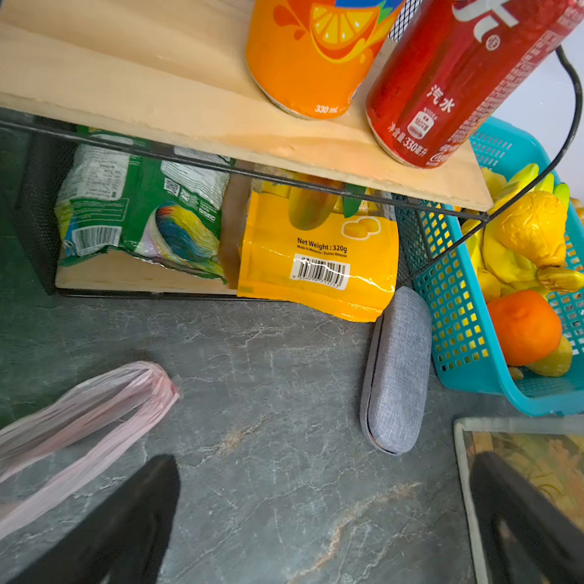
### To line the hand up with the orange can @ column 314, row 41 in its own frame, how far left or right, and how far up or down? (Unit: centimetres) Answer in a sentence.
To line the gripper up with the orange can @ column 314, row 41 in its own frame, it should move 0.1 centimetres right and 11.4 centimetres up.

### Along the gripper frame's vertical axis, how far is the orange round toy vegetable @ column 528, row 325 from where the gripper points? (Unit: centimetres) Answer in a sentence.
The up/down move of the end effector in its own frame that lines it up with the orange round toy vegetable @ column 528, row 325 is 9.0 centimetres down.

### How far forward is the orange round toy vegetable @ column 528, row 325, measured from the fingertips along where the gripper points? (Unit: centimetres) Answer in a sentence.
Along the gripper's pointing direction, the orange round toy vegetable @ column 528, row 325 lies ahead of the fingertips by 21.1 centimetres.

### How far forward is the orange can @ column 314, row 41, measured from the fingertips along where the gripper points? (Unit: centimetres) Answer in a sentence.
Along the gripper's pointing direction, the orange can @ column 314, row 41 lies ahead of the fingertips by 11.6 centimetres.

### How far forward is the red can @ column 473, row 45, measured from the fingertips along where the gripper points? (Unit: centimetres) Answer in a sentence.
Along the gripper's pointing direction, the red can @ column 473, row 45 lies ahead of the fingertips by 12.0 centimetres.

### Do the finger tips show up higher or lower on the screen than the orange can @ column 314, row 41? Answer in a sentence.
In the camera image, the finger tips appear lower than the orange can @ column 314, row 41.

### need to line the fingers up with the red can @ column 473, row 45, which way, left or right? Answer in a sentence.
From the hand's current position, the red can @ column 473, row 45 is to the right.

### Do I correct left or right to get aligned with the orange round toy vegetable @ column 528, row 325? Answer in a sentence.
Aligning the TCP with the orange round toy vegetable @ column 528, row 325 requires a shift to the right.

